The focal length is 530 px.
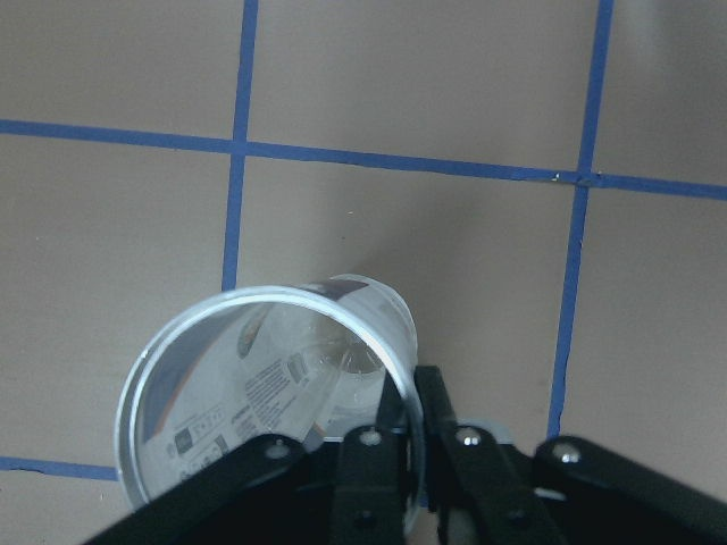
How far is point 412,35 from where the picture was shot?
0.364 metres

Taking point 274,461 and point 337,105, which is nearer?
point 274,461

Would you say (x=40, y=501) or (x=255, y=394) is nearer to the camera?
(x=255, y=394)

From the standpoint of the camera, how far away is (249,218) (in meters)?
0.368

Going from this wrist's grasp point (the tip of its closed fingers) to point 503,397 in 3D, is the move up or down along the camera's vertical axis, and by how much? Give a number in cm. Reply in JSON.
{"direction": "down", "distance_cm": 5.2}

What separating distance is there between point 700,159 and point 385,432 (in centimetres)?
35.9

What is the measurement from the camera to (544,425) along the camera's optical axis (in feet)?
1.237

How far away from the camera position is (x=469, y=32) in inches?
14.36

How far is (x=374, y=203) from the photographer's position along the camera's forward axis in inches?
14.53

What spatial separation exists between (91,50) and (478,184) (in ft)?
0.923

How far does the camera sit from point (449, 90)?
0.366 metres

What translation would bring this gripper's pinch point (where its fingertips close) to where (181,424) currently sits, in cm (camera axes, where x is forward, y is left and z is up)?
(3.0, 8.0, -1.6)

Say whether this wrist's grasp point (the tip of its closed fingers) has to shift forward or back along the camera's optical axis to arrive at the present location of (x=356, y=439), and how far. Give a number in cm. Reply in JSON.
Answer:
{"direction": "back", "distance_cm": 4.6}

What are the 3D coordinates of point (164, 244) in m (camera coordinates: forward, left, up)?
(0.368, 0.145, 0.018)

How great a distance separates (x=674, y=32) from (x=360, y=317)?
348mm

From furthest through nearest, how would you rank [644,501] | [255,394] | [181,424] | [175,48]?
[175,48] → [255,394] → [181,424] → [644,501]

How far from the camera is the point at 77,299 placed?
14.54 inches

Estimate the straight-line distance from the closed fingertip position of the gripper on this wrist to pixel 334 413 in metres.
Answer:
0.125

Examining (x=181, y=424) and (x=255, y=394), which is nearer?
(x=181, y=424)

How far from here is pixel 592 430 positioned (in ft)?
1.241

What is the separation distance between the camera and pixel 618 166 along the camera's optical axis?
37.1 cm

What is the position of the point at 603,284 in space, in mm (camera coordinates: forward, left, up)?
(374, -163, -10)

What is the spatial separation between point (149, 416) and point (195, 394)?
0.027 metres

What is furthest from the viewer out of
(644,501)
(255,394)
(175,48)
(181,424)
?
(175,48)

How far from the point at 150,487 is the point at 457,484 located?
0.111 meters

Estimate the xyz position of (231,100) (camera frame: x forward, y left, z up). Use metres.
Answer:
(0.365, 0.097, 0.117)

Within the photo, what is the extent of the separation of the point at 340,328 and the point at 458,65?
7.79 inches
